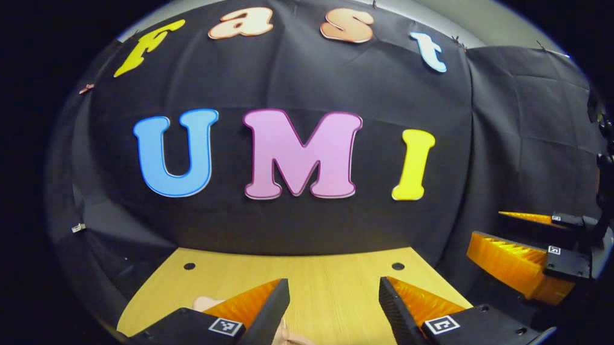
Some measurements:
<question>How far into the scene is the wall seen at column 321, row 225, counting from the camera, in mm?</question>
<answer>639 mm</answer>
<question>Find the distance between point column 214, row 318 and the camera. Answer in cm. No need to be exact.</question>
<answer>7 cm</answer>
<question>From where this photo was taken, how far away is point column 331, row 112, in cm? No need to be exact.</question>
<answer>55 cm</answer>
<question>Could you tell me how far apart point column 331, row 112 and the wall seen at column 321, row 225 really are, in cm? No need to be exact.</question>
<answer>42 cm</answer>
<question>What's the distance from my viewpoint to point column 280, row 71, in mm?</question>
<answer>501 mm</answer>
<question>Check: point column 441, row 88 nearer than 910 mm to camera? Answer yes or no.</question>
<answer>yes</answer>
